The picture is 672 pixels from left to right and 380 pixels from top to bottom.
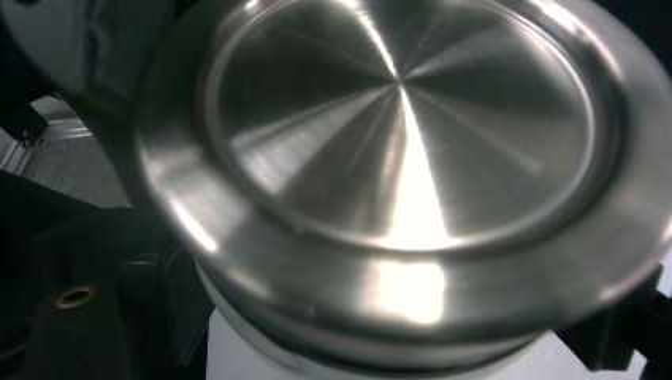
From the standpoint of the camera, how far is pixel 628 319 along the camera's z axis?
0.248ft

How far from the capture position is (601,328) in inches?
3.04

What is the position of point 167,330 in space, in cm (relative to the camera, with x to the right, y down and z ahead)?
(-3.8, 3.2, 7.8)

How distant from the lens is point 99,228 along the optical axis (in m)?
0.21

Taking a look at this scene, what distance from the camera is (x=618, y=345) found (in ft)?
0.26

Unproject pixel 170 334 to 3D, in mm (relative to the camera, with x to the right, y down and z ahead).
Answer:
(-38, 33, 79)

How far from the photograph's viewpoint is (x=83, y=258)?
20.4 cm

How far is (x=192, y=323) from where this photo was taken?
85mm

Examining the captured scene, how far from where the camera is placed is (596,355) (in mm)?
80

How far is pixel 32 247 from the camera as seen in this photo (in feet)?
0.68

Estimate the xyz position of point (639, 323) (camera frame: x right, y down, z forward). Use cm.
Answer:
(6.6, 2.9, 7.4)

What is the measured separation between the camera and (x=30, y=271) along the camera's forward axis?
20.3cm
